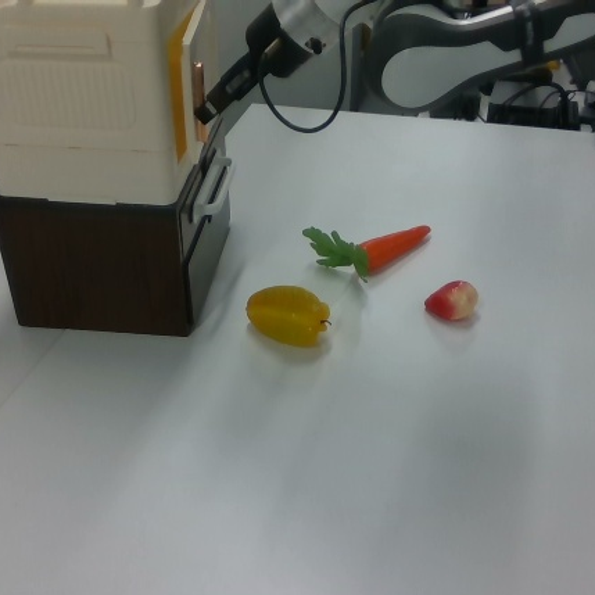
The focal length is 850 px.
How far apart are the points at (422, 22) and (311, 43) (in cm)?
14.2
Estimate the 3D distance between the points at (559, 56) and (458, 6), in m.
0.127
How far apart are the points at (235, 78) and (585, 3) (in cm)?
38.2
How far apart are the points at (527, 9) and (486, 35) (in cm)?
4.4
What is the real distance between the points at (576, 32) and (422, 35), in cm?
14.4
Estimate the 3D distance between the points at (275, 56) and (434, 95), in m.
0.201
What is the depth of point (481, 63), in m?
0.833
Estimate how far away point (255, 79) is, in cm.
100.4
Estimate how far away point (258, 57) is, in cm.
96.6
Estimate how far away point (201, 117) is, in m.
1.065
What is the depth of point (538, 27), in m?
0.806
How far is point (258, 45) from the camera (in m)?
0.959
